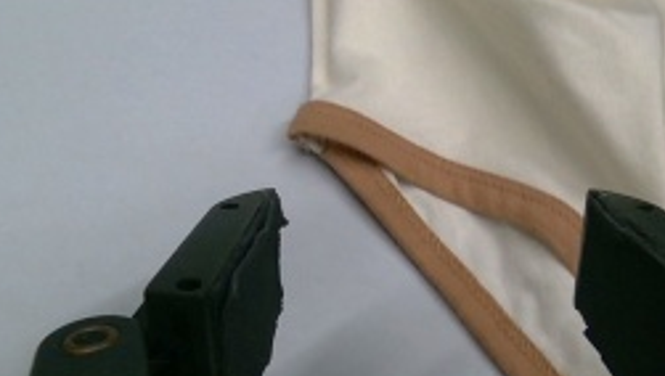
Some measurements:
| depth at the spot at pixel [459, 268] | 14.6 cm |
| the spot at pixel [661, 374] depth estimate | 7.1 cm |
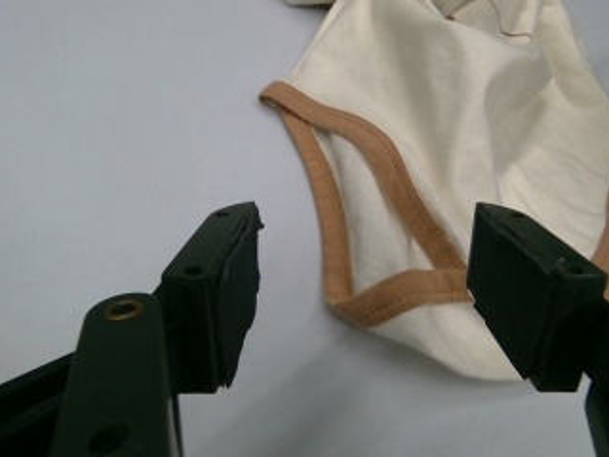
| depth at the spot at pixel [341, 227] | 17.1 cm |
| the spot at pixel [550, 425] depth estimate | 13.1 cm |
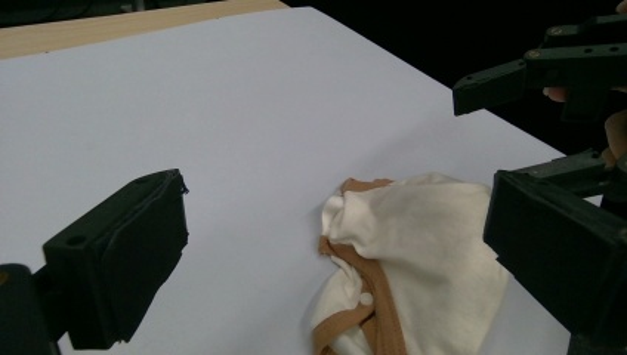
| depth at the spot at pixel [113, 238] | 6.4 cm |
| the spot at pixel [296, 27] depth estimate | 47.8 cm |
